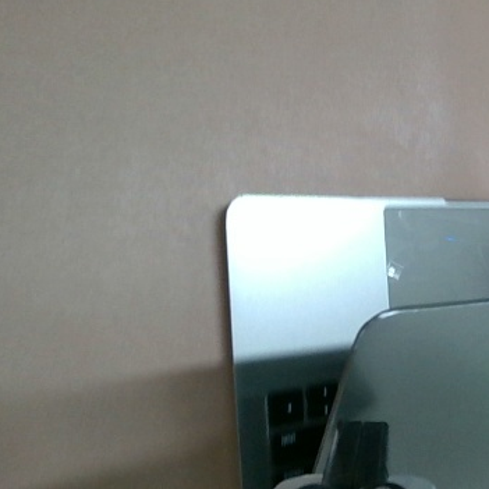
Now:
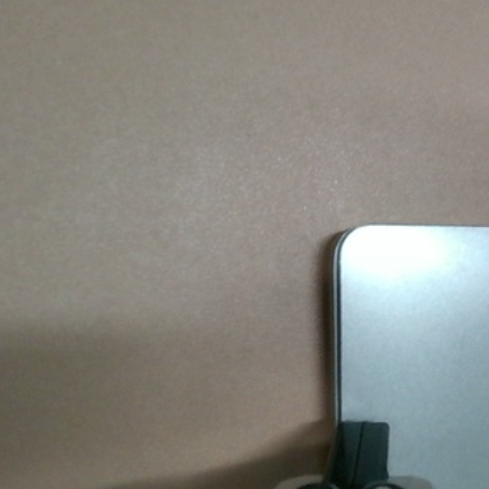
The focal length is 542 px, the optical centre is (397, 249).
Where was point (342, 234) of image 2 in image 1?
[229, 203]
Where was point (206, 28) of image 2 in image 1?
[137, 72]
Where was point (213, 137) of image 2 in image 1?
[144, 139]
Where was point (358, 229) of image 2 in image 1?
[241, 197]
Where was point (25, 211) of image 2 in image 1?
[28, 184]
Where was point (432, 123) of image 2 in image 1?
[294, 127]
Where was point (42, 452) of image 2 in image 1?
[43, 328]
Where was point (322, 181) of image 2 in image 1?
[217, 166]
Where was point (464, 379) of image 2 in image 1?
[321, 294]
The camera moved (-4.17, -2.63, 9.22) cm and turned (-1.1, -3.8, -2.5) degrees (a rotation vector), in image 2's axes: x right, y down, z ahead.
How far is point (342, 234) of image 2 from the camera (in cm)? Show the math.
Same point in image 1: (229, 203)
Lens distortion: small
Corrected for the turn = (229, 203) rotated by (1.1, 3.8, 2.5) degrees = (270, 187)
Parallax in x = 270 - 342 = -72 px
Pixels from centre = 270 - 397 = -127 px
Depth = (focal length · move right - pixels from centre · move ahead) / parallax = (542 · (-4.17) - (-127) · 9.22) / (-72) = (-2260.14 - (-1170.94)) / (-72) = -1089.2 / (-72) = 15.1 cm
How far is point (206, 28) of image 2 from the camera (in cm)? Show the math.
Same point in image 1: (137, 72)
Lens distortion: small
Corrected for the turn = (137, 72) rotated by (1.1, 3.8, 2.5) degrees = (186, 55)
Parallax in y = 55 - 28 = 27 px
Pixels from centre = 55 - 249 = -194 px
Depth = (focal length · move down - pixels from centre · move ahead) / parallax = (542 · (-2.63) - (-194) · 9.22) / 27 = (-1425.46 - (-1788.68)) / 27 = 363.22 / 27 = 13.5 cm
